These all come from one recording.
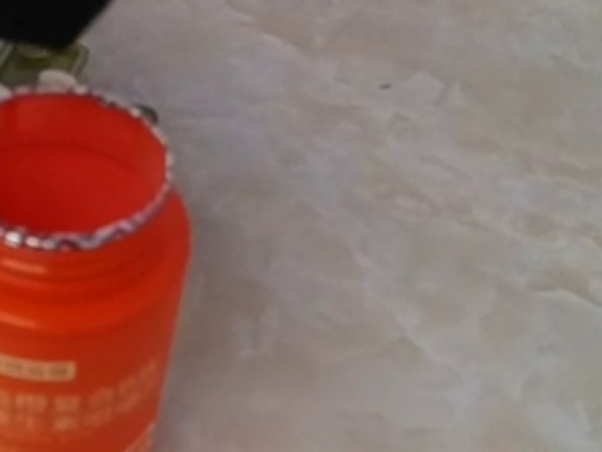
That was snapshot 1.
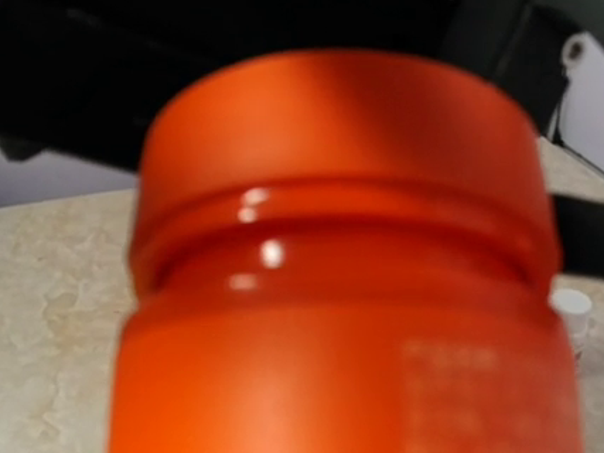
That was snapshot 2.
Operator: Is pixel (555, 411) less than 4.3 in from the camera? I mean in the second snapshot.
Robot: Yes.
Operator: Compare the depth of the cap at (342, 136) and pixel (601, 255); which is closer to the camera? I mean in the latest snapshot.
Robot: The cap at (342, 136).
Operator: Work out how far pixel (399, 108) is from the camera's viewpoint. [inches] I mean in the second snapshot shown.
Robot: Around 2.6 in.
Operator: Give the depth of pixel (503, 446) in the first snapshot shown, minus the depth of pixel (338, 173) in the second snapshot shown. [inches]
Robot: 8.7 in.
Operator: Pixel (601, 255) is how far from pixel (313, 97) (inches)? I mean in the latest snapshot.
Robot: Around 1.9 in.
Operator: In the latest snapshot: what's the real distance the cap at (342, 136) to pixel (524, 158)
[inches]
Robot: Around 0.8 in.
